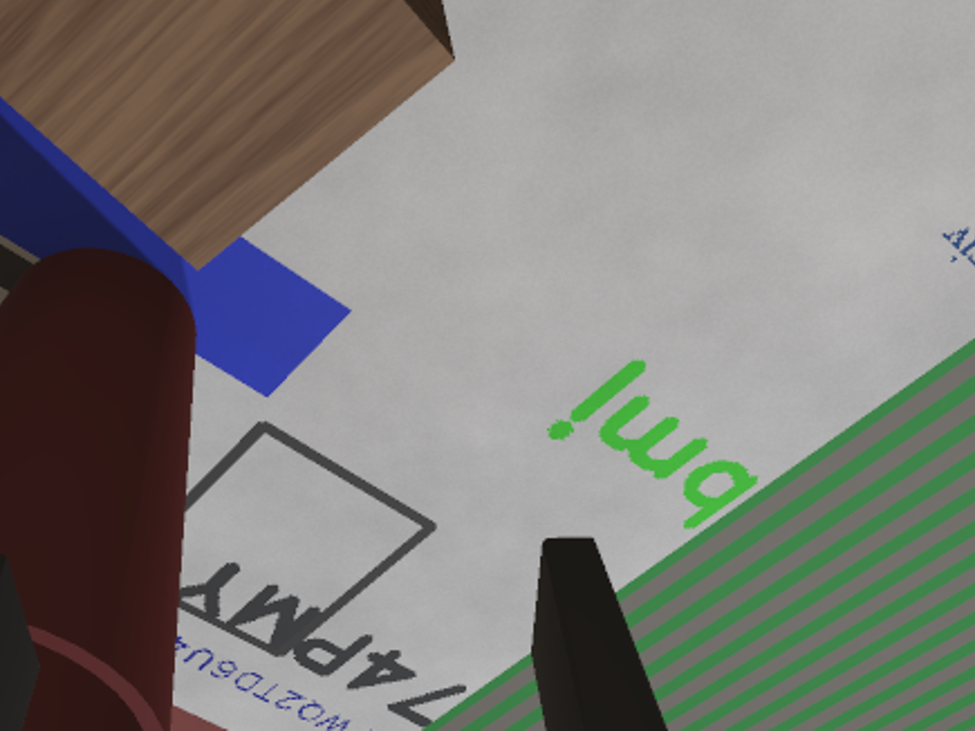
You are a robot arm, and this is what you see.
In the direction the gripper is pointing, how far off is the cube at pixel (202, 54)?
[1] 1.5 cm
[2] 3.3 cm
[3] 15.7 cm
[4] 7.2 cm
[4]
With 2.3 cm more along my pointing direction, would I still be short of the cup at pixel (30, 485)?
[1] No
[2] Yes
[2]
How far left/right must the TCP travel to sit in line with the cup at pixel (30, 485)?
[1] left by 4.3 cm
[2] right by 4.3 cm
[1]
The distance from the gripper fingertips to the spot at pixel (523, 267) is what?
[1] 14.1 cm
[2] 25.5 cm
[1]
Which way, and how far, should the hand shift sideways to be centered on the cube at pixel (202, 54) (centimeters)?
Left by 1.3 cm
